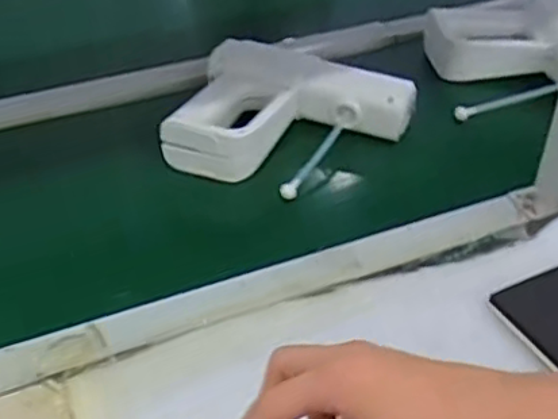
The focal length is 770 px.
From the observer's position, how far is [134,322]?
0.592 meters

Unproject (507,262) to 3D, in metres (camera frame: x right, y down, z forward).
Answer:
(0.192, 0.045, 0.649)

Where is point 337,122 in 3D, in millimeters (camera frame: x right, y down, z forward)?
(60, -89, 788)

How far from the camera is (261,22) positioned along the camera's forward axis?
1.270 meters

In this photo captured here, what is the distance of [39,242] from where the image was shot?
0.751m

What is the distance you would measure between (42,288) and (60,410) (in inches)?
9.16

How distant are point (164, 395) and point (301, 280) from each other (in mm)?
149

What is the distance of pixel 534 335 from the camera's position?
0.579 meters

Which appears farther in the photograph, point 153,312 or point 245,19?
point 245,19

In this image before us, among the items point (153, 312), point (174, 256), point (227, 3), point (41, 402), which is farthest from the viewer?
point (227, 3)

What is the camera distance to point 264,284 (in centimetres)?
61.5

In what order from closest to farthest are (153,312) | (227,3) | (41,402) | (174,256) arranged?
(41,402), (153,312), (174,256), (227,3)

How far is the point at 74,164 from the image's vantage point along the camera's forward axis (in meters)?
0.760

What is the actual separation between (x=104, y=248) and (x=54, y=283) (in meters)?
0.059

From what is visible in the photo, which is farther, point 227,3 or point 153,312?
point 227,3

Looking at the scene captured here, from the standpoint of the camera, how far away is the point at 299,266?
0.631 metres

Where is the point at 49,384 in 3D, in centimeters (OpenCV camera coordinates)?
(-16.4, 12.5, 54.7)

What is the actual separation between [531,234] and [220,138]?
0.289m

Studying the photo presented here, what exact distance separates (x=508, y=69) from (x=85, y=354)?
0.570 m

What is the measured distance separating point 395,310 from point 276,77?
29.7 cm

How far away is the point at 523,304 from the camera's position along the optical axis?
0.598m

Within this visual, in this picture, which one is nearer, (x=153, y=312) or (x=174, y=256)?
(x=153, y=312)

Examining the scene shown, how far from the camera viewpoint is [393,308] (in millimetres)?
612
